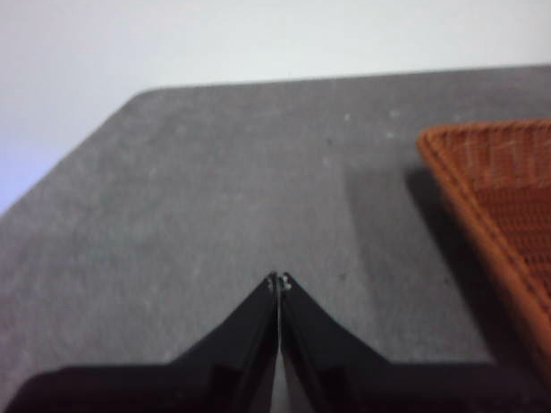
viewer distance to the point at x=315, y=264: 31.9cm
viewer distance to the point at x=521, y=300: 19.3cm
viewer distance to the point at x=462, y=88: 63.3cm
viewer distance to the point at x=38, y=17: 69.7cm
